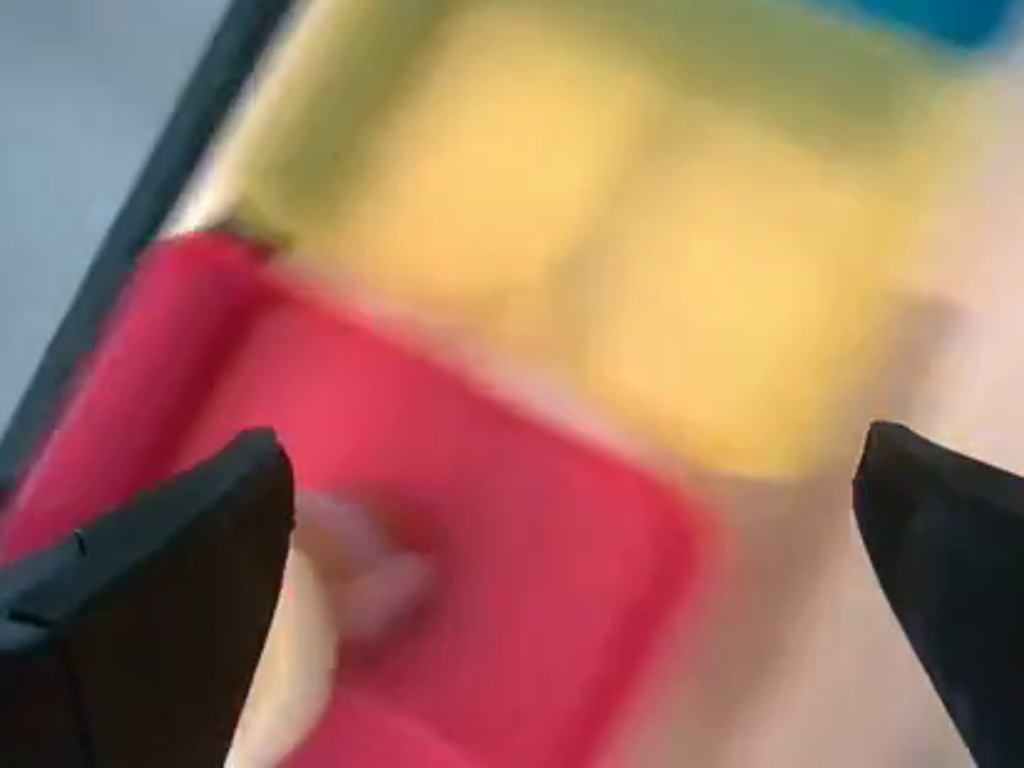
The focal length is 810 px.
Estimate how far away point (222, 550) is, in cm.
8.2
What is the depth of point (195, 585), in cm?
7.7
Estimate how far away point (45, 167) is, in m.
1.39
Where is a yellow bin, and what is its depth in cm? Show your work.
Location: (605, 150)
Edge pixels: (300, 17), (891, 290)
Span in the image = sqrt((891 - 300)^2 + (290 - 17)^2) = 651 px
Physical span: about 22.2 cm
Depth = focal length * physical span / span in the image = 810 * 22.2 / 651 = 27.6 cm
